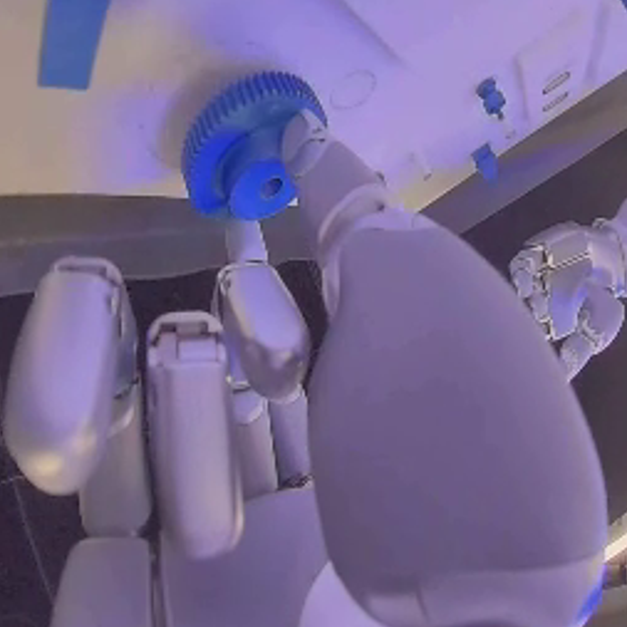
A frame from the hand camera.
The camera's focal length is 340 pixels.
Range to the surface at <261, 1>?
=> 82 millimeters
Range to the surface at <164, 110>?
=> 105 millimeters
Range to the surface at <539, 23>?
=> 125 millimeters
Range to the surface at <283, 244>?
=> 298 millimeters
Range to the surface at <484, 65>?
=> 149 millimeters
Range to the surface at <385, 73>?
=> 132 millimeters
